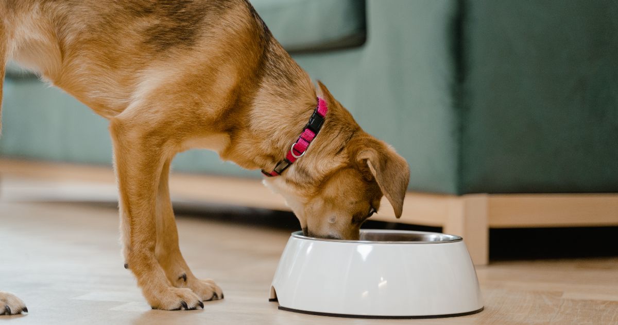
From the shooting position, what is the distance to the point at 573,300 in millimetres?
2066

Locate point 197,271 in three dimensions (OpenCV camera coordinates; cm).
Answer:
(-39, 38, 254)

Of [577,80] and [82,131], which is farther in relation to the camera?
[82,131]

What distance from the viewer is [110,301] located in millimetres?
1964

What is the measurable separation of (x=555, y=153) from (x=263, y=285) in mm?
1261

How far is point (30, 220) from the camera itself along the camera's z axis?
13.3 ft

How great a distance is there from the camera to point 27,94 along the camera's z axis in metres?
4.90

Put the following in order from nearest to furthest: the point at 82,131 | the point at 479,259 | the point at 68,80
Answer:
the point at 68,80
the point at 479,259
the point at 82,131

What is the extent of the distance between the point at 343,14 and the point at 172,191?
1.73m

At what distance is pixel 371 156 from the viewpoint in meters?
2.05

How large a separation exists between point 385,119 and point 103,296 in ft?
4.36

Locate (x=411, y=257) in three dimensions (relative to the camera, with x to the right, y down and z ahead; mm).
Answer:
(255, 235, 1797)

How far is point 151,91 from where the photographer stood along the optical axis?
206 cm

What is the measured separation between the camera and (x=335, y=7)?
301cm

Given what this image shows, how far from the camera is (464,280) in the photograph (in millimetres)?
1852

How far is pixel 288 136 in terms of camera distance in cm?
220

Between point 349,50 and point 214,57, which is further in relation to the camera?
point 349,50

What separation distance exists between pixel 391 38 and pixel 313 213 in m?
0.91

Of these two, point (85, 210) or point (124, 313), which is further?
point (85, 210)

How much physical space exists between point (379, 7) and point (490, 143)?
0.70 m

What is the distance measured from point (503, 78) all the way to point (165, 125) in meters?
1.31

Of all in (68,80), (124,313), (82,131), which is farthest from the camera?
(82,131)

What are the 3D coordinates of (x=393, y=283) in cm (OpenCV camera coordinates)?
(21, 30, 178)
